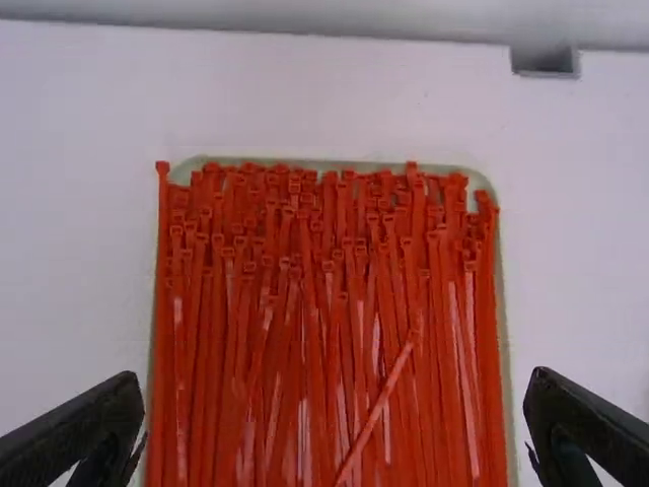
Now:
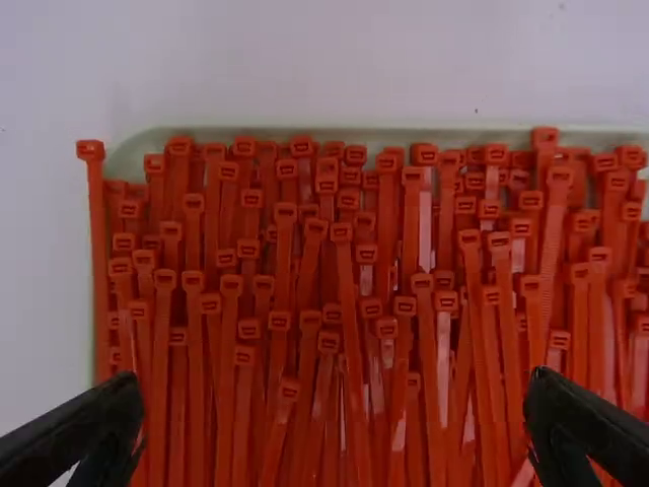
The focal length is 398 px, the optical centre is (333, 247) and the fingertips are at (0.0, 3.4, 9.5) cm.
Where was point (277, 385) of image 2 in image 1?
[265, 297]
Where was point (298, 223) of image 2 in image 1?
[278, 210]
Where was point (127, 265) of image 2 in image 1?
[180, 229]
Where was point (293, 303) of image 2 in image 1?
[275, 253]
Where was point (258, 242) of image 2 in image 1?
[255, 219]
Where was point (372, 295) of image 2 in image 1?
[320, 249]
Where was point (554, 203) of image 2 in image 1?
[416, 200]
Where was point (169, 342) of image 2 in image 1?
[202, 273]
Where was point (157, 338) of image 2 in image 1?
[195, 271]
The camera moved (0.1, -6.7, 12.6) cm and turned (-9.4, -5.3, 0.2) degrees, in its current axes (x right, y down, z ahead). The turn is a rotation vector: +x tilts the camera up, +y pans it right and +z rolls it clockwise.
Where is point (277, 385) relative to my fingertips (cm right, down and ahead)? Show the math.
Same point in image 1: (265, 297)
Lens distortion: small
With the camera's turn undone = (265, 297) rotated by (9.4, 5.3, -0.2) degrees = (303, 231)
Parallax in y = 231 − 385 = -154 px
Pixels from centre = 231 − 247 = -16 px
Depth = (focal length × move down − pixels from centre × move ahead) / parallax = (398 × (-6.7) − (-16) × 12.6) / (-154) = (-2666.6 − (-201.6)) / (-154) = -2465 / (-154) = 16.0 cm
Right of the camera = (x − centre x) × depth / focal length = (277 − 333) × 16.0 / 398 = -2.3 cm
Down from the camera = (y − centre y) × depth / focal length = (385 − 247) × 16.0 / 398 = 5.5 cm
Offset = (right, down, depth) − fingertips = (-2.3, 5.5, 16.0) − (0.0, 3.4, 9.5) = (-2.3, 2.1, 6.5) cm
Between the fingers? no
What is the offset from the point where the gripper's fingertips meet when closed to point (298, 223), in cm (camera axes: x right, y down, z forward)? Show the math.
Same point in image 1: (278, 210)
Lens distortion: small
With the camera's turn undone = (278, 210) rotated by (9.4, 5.3, -0.2) degrees = (314, 143)
Parallax in y = 143 − 223 = -80 px
Pixels from centre = 143 − 247 = -104 px
Depth = (focal length × move down − pixels from centre × move ahead) / parallax = (398 × (-6.7) − (-104) × 12.6) / (-80) = (-2666.6 − (-1310.4)) / (-80) = -1356.2 / (-80) = 17.0 cm
Right of the camera = (x − centre x) × depth / focal length = (298 − 333) × 17.0 / 398 = -1.5 cm
Down from the camera = (y − centre y) × depth / focal length = (223 − 247) × 17.0 / 398 = -1.0 cm
Offset = (right, down, depth) − fingertips = (-1.5, -1.0, 17.0) − (0.0, 3.4, 9.5) = (-1.5, -4.4, 7.5) cm
Between the fingers? no
